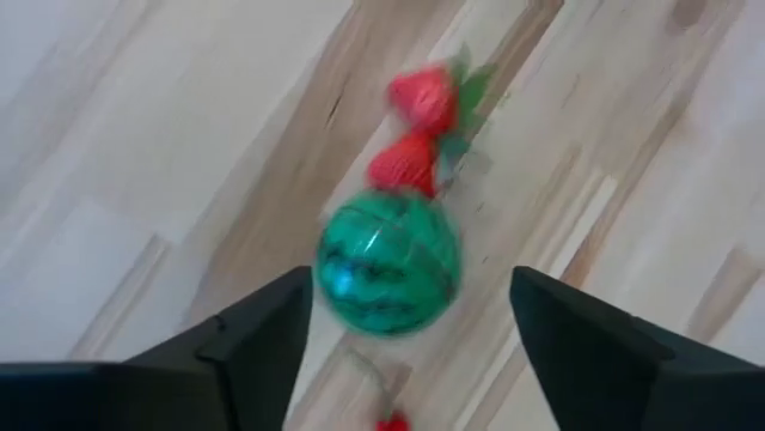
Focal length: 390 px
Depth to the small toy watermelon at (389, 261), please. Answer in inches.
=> Approximately 5.4 in.
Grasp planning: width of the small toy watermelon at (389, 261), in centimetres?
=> About 5.6 cm.
